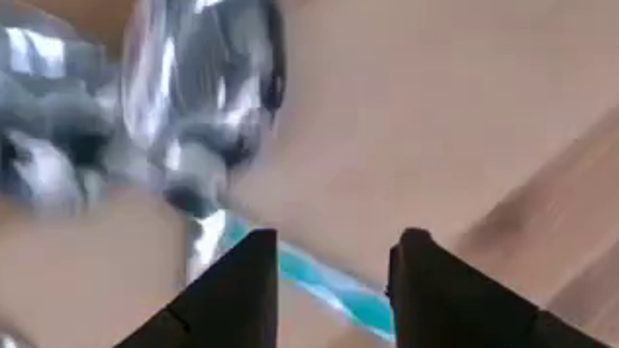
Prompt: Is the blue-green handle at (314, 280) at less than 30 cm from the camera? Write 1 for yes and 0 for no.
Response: 1

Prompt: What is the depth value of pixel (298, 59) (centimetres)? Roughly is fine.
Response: It's 17 cm away.

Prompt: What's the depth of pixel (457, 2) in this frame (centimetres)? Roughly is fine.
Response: The camera is 18 cm from pixel (457, 2).

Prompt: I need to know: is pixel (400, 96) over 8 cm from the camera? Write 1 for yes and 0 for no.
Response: 1

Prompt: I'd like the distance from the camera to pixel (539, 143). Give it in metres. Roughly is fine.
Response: Roughly 0.20 m.

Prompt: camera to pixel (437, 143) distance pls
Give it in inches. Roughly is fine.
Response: Somewhere near 7 in.

